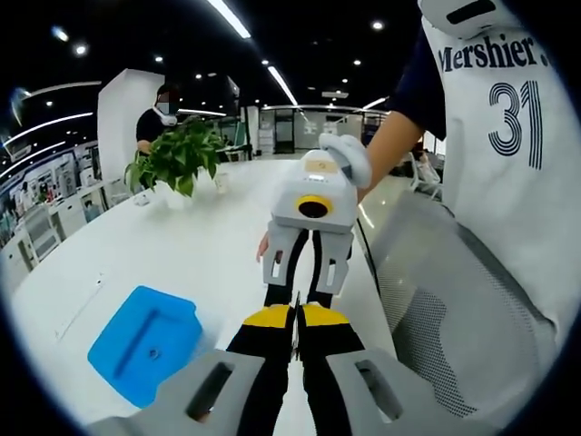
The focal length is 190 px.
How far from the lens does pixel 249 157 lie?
1920 mm

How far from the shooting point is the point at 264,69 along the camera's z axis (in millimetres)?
3270

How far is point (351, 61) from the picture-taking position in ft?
9.278

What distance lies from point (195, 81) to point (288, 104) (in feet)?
9.982

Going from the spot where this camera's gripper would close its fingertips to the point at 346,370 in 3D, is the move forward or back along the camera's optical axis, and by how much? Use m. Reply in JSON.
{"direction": "back", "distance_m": 0.070}

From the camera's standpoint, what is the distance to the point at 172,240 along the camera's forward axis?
0.441 meters

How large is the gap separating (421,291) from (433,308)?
1.68 inches

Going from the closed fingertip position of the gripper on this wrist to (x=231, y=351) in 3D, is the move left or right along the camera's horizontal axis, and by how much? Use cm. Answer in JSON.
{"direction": "left", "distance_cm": 2.7}

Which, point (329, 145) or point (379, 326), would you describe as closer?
point (329, 145)

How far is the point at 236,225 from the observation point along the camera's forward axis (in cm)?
52.2

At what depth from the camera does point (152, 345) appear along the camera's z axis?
0.558 ft

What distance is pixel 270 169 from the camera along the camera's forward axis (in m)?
1.303

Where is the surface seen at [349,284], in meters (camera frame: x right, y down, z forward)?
(0.098, 0.115, 0.311)

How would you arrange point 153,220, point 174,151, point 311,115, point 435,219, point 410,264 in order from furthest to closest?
point 311,115
point 153,220
point 174,151
point 410,264
point 435,219

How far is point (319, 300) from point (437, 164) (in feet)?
16.250

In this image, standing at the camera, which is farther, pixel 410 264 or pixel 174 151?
pixel 174 151

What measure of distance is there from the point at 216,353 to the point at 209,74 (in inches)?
180.70

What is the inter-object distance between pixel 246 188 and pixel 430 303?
32.58 inches

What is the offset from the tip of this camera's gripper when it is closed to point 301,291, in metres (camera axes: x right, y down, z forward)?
(0.010, 0.061, 0.187)

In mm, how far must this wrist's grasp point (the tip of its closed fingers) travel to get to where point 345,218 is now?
84

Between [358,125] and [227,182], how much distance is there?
5683 millimetres

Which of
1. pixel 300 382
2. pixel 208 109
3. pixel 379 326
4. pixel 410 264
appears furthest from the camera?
pixel 208 109

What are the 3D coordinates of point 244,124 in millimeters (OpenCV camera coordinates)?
(-480, -922, 1677)

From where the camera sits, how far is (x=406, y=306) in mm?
254

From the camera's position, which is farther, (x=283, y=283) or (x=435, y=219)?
(x=435, y=219)

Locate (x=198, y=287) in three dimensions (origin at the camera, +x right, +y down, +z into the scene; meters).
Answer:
(-0.171, 0.123, 0.299)

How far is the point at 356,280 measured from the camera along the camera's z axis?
0.321 m
